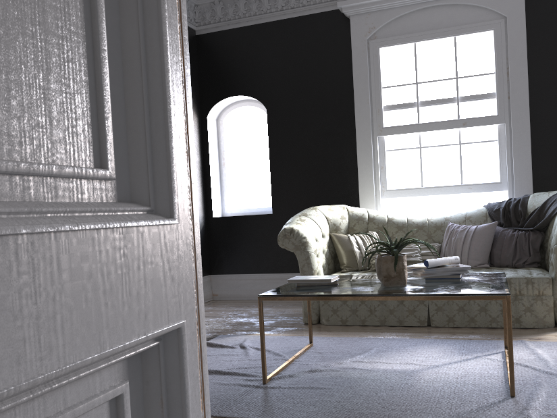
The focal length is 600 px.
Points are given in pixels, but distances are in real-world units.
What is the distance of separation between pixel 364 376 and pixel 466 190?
11.8 ft

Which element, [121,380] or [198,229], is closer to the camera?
[121,380]

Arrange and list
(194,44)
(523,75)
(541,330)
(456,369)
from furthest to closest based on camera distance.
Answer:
(194,44) → (523,75) → (541,330) → (456,369)

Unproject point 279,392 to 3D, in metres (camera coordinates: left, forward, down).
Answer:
(-0.01, 3.51, 1.09)

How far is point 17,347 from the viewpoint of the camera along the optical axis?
60 cm

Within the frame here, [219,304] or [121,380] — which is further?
[219,304]

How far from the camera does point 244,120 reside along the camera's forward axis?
8034 mm

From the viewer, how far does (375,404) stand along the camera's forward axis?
3199mm

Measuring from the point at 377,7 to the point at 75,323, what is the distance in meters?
6.82

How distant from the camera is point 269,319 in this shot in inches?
239

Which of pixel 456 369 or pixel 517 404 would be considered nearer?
pixel 517 404

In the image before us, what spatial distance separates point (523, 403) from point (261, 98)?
528 cm

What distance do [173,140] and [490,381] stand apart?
317cm

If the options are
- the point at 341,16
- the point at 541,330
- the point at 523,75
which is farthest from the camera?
the point at 341,16

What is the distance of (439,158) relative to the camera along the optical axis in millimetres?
6870

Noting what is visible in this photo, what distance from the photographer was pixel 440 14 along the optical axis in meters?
6.80

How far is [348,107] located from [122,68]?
650 centimetres

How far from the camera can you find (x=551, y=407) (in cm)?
304

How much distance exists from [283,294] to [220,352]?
3.99ft

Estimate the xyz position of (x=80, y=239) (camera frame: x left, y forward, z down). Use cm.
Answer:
(24, 71, 4)

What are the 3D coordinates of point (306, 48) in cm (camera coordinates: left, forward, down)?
(-34, 739, -195)

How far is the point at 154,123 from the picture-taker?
3.04ft

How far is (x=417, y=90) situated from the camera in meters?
6.88
